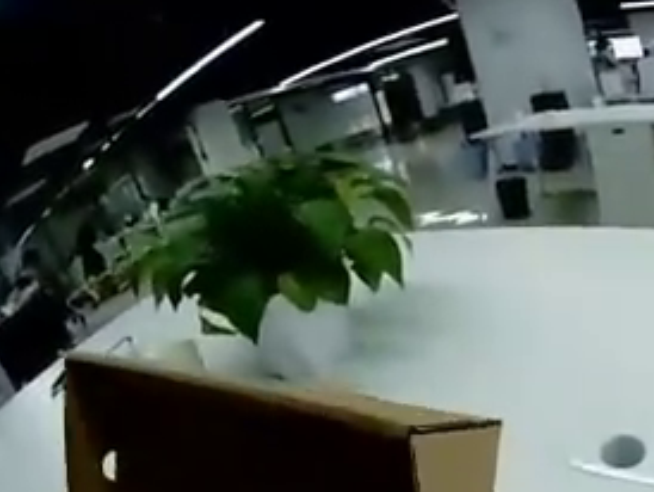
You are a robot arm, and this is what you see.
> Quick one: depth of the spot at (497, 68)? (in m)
5.137 metres from the camera.
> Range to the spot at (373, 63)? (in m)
Looks like 5.848 metres.
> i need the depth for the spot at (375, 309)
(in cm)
Depth: 82.0 centimetres.
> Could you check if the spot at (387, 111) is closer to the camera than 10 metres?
yes
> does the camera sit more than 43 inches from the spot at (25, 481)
no
